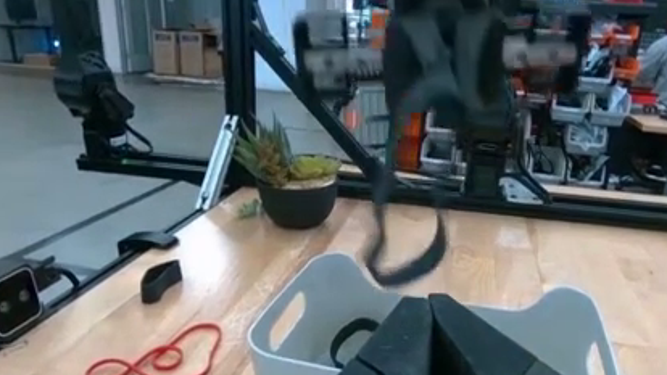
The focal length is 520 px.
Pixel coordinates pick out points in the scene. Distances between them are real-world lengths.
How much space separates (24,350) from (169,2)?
503.4 cm

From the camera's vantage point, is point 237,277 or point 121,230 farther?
point 121,230

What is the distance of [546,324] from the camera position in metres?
0.340

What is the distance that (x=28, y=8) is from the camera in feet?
16.528

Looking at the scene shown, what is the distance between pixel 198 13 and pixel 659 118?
404.7cm

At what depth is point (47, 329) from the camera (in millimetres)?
424

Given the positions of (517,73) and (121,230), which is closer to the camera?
(517,73)

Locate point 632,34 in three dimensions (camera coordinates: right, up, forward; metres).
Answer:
(1.160, 0.595, 1.977)

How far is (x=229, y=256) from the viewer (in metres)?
0.561

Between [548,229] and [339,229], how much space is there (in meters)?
0.275

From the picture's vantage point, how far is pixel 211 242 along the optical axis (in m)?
0.597

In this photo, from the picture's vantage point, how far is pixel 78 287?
48.9cm

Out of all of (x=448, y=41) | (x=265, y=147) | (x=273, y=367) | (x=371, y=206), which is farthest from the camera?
(x=371, y=206)

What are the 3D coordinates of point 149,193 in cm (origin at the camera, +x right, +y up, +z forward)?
(-101.4, -4.0, 297.4)

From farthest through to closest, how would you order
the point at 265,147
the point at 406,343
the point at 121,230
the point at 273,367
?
1. the point at 121,230
2. the point at 265,147
3. the point at 273,367
4. the point at 406,343

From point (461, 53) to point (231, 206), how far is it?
0.469 meters

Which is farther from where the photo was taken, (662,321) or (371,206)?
(371,206)

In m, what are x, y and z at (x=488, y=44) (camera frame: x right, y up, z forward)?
(0.090, 0.083, 0.301)

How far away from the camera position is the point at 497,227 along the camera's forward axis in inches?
26.20

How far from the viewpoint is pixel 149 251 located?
1.871 feet

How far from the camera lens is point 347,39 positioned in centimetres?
33.1

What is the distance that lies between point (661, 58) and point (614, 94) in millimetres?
671

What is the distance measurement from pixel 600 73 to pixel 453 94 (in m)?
2.031
